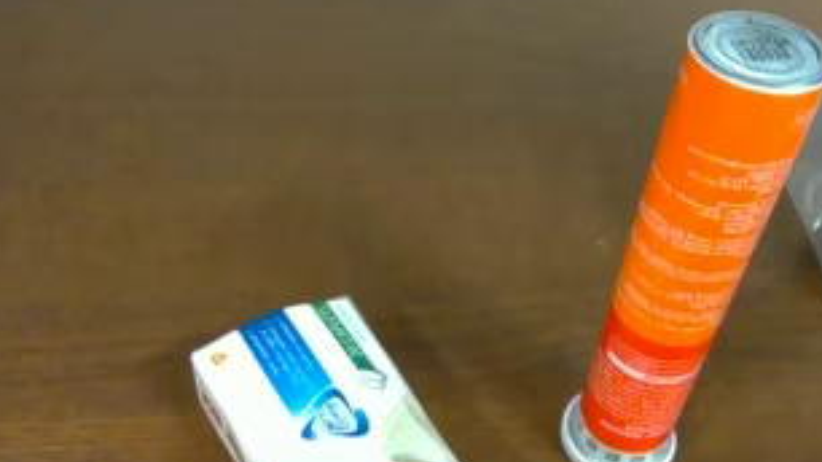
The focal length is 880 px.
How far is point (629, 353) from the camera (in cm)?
22.0
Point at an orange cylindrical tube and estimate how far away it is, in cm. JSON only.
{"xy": [758, 65], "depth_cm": 16.0}
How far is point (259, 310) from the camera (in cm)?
29.3
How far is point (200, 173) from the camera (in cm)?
33.8
